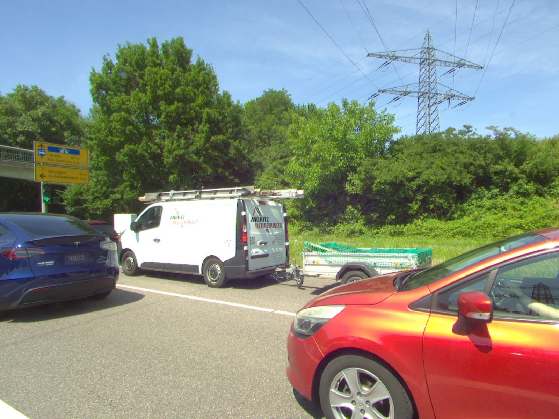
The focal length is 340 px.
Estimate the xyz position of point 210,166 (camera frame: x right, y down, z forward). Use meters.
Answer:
(-4.66, -2.82, 23.76)

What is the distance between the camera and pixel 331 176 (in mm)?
18683

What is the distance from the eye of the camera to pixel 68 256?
17.9ft

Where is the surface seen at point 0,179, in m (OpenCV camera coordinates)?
(-27.56, -2.86, 35.25)

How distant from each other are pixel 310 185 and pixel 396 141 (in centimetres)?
590

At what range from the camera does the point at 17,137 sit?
32241 mm

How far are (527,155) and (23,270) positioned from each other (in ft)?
67.4

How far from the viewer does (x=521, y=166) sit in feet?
55.5

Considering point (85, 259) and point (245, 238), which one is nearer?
point (85, 259)

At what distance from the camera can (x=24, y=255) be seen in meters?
5.08

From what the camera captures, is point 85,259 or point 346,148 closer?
point 85,259

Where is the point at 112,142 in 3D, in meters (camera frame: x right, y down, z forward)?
(-11.40, -4.39, 24.10)

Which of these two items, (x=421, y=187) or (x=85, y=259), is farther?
(x=421, y=187)

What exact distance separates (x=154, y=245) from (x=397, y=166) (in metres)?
12.6

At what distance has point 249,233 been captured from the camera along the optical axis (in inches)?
290

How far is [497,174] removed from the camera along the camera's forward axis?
58.9ft

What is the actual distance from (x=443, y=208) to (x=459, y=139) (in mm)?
3592

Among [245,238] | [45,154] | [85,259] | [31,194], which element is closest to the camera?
[85,259]

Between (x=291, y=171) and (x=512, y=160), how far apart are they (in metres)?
11.6

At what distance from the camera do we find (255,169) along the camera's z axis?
92.6 feet

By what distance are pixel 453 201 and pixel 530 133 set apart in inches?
210

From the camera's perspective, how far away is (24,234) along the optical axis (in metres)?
5.24

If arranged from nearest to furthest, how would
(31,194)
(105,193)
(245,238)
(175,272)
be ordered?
(245,238) < (175,272) < (105,193) < (31,194)
